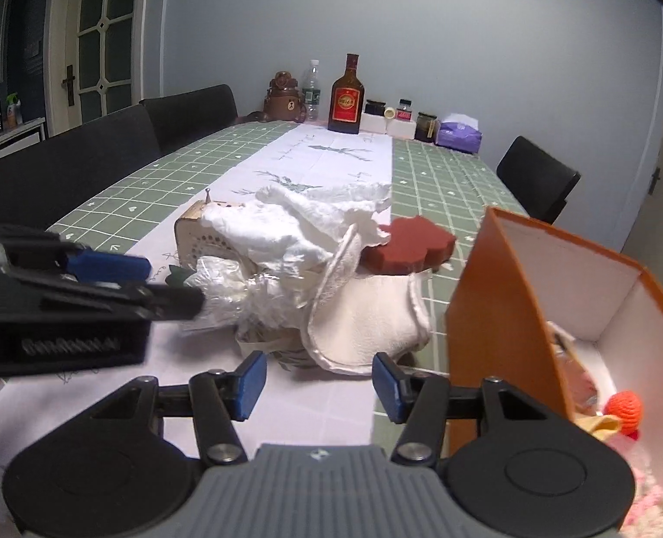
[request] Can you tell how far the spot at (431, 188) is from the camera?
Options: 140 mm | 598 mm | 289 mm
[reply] 598 mm
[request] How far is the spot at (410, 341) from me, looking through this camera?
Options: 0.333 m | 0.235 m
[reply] 0.235 m
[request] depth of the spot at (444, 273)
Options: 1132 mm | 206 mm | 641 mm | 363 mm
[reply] 363 mm
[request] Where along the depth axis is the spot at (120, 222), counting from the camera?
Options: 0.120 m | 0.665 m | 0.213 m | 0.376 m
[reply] 0.376 m
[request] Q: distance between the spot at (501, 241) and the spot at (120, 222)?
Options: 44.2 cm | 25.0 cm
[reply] 44.2 cm
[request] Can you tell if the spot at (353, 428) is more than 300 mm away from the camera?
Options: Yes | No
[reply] No
